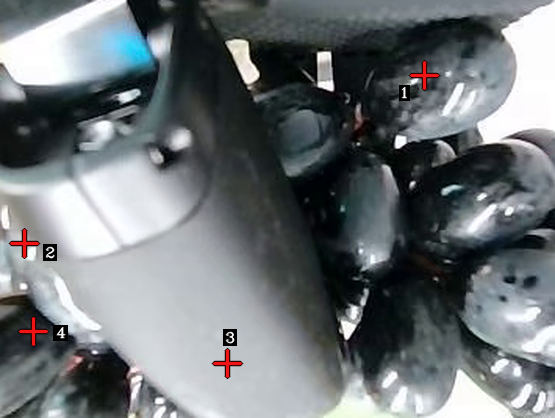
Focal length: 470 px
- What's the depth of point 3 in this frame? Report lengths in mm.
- ~73 millimetres
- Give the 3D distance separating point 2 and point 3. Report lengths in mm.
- ~42 millimetres
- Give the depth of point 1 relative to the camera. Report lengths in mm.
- ~72 millimetres
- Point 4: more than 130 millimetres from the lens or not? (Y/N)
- N
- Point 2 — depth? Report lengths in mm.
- ~85 millimetres
